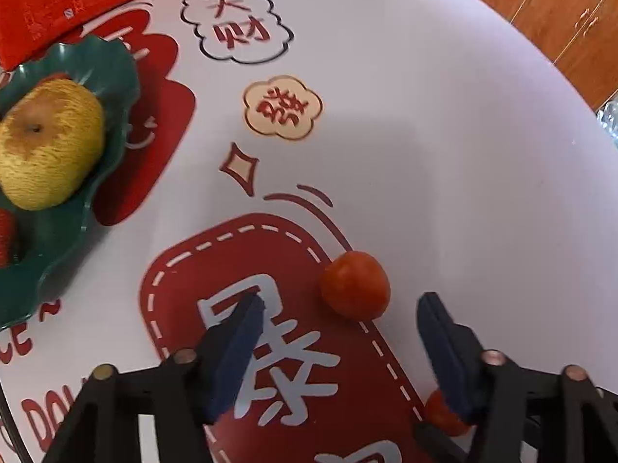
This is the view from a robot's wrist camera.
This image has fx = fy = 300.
i wonder if the red tomato @ (x=356, y=286) is wider than 5 centimetres
Answer yes or no.
No.
How far away from the viewer does the red tomato @ (x=356, y=286) sit (centimetres)?
Depth: 11.6 centimetres.
